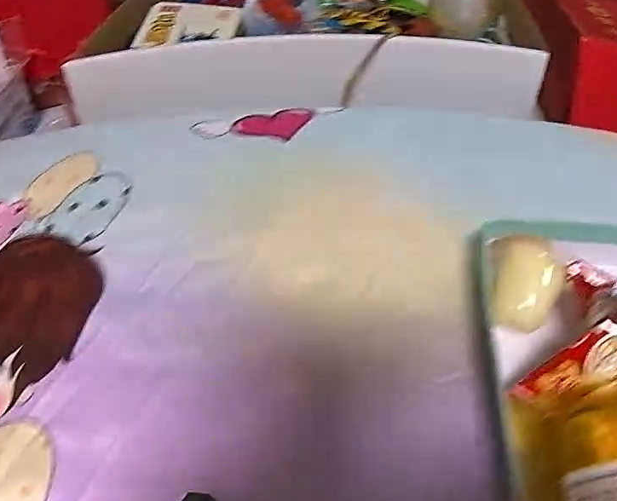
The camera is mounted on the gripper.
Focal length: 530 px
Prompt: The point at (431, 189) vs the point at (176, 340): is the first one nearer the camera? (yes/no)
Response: No.

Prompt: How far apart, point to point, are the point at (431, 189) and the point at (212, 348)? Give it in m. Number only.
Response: 0.163

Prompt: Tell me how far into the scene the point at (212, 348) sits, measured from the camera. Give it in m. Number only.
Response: 0.252

